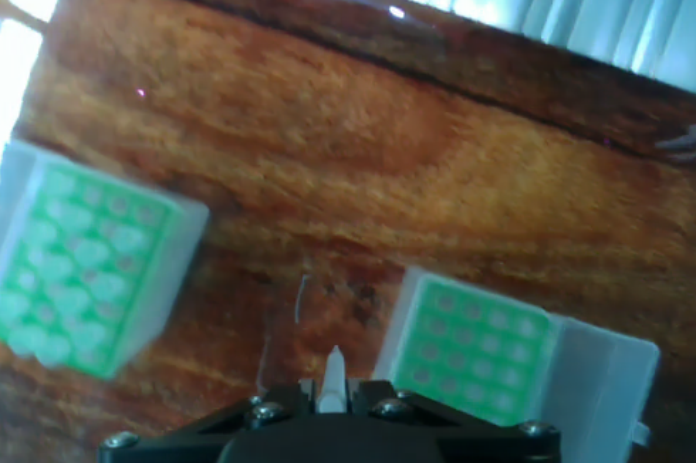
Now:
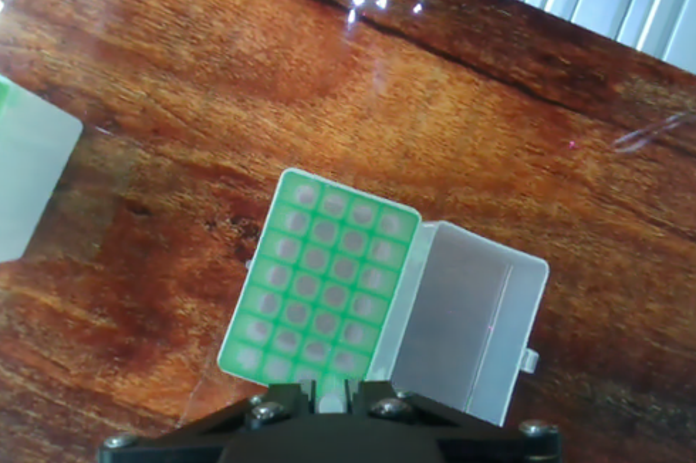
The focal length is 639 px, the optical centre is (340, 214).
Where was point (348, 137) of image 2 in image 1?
[452, 201]
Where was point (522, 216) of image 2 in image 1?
[619, 264]
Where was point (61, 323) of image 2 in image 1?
[201, 385]
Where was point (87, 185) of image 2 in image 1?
[216, 261]
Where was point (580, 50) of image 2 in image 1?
[666, 104]
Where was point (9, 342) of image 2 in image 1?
[154, 406]
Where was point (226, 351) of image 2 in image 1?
hidden
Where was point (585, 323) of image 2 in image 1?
[682, 359]
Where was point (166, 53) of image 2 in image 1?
[279, 138]
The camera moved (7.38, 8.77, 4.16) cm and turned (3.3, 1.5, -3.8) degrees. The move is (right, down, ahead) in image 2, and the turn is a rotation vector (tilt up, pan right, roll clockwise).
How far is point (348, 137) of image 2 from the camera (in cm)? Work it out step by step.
Match in image 1: (452, 201)
Lens distortion: small
Without the rotation = (452, 201) rotated by (-3.3, -1.5, 3.8) degrees = (434, 245)
Shift in y = 245 - 137 = 108 px
Pixels from centre = 245 - 214 = 31 px
Depth = (focal length * move down - pixels from centre * move ahead) / shift = (639 * 8.77 - 31 * 4.16) / 108 = (5604.03 - 128.96) / 108 = 5475.07 / 108 = 50.7 cm
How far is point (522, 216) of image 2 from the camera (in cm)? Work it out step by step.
Match in image 1: (619, 264)
Lens distortion: small
Without the rotation = (619, 264) rotated by (-3.3, -1.5, 3.8) degrees = (596, 318)
Shift in y = 318 - 216 = 102 px
Pixels from centre = 318 - 214 = 104 px
Depth = (focal length * move down - pixels from centre * move ahead) / shift = (639 * 8.77 - 104 * 4.16) / 102 = (5604.03 - 432.64) / 102 = 5171.39 / 102 = 50.7 cm
